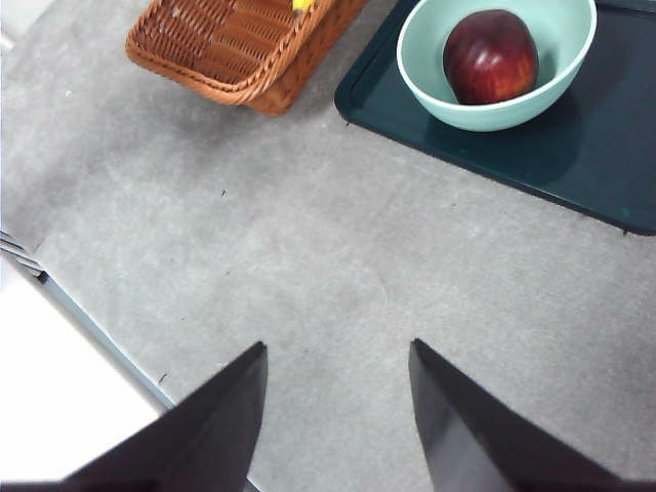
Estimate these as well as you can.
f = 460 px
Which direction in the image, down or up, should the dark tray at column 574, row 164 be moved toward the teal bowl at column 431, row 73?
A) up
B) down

A)

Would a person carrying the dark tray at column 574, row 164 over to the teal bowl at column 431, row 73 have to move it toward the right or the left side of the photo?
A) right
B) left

B)

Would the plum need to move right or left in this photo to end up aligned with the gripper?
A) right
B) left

B)

